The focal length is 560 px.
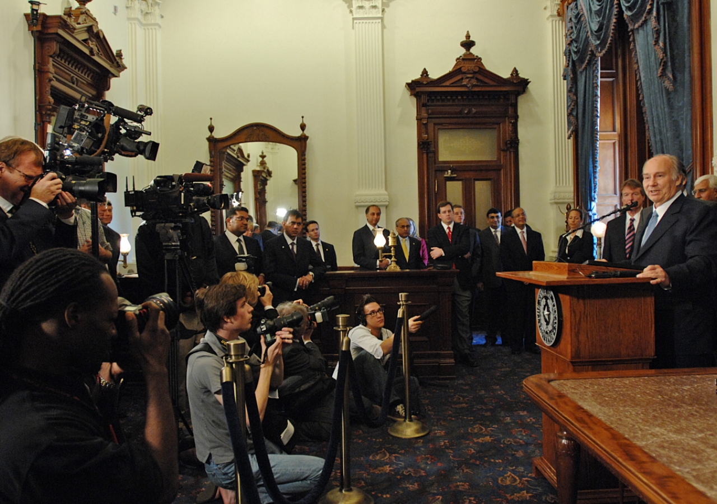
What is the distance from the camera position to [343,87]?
8047 millimetres

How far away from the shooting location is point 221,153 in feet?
26.5

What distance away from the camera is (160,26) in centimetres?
798

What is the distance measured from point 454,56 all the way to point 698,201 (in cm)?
590

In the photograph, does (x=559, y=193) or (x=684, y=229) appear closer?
(x=684, y=229)

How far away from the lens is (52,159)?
2613 millimetres

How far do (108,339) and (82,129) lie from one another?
2335 mm

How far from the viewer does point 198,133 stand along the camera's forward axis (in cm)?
807

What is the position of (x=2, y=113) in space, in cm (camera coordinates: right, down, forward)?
(-306, -119, 483)

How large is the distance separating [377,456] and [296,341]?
0.84 m

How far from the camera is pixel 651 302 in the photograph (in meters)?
2.47

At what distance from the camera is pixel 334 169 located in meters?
8.10

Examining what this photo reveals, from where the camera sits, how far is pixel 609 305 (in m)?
2.45

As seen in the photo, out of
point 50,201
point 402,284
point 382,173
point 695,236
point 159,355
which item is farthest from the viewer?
point 382,173

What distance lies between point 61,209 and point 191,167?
6.00 m

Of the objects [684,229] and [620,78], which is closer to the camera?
[684,229]

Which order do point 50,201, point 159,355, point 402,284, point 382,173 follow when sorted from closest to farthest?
point 159,355
point 50,201
point 402,284
point 382,173

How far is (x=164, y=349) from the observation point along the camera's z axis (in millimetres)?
1184

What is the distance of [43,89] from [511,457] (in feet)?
16.9

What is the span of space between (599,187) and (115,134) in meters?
5.88

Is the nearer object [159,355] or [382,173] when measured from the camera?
[159,355]

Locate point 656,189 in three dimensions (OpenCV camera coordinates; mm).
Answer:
(1513, -317, 2855)

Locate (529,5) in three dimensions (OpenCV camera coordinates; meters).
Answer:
(2.48, -3.57, 8.14)
